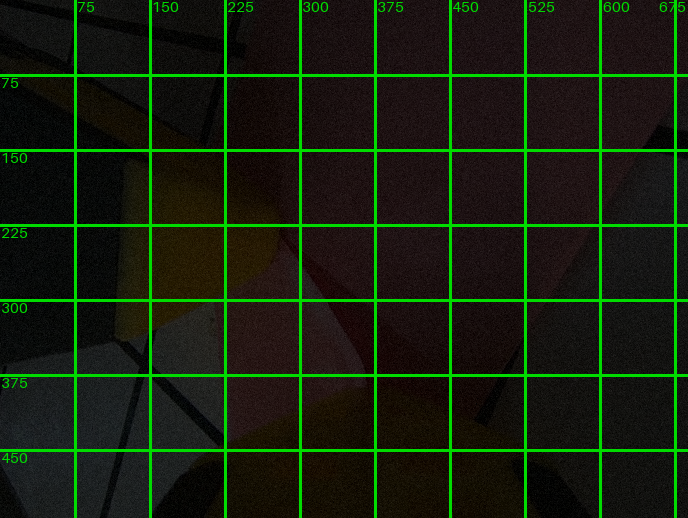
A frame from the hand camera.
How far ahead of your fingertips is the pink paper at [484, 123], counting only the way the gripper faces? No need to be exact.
18 mm.
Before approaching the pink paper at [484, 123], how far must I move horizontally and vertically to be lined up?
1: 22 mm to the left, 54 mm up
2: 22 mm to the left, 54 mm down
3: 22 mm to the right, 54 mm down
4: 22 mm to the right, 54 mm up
4
